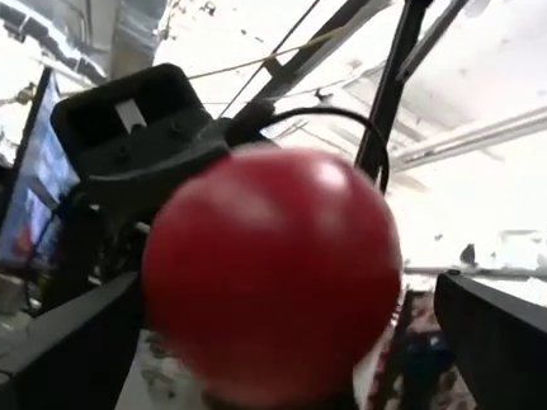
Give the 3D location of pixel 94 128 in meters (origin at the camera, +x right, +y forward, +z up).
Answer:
(-0.076, 0.171, 0.032)

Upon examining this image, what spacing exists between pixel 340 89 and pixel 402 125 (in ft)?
2.456

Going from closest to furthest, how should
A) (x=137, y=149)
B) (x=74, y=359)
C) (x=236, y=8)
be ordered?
(x=74, y=359), (x=137, y=149), (x=236, y=8)

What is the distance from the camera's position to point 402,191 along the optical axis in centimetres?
425.9

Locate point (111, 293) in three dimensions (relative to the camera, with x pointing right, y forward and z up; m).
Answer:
(-0.036, 0.088, -0.020)

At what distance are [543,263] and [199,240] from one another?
4.540 meters

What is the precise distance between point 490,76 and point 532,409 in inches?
128.74

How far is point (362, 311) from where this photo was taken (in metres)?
0.096

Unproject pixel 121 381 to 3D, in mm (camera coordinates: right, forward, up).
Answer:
(-34, 89, -40)

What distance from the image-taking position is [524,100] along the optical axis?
9.647 ft

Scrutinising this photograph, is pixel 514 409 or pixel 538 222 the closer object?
pixel 514 409

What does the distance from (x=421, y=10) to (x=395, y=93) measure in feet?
0.584

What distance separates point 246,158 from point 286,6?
283.8cm

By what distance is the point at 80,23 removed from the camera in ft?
10.891

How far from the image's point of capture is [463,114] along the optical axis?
3.271 m

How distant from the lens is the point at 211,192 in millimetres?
100

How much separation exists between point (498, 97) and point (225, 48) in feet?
6.549

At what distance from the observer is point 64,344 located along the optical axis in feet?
0.220

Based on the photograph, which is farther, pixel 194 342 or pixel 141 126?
pixel 141 126

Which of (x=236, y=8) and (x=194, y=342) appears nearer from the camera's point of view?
(x=194, y=342)

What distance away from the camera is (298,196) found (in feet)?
0.315

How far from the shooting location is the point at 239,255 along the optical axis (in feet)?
0.302

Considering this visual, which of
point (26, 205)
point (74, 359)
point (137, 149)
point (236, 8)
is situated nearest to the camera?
point (74, 359)
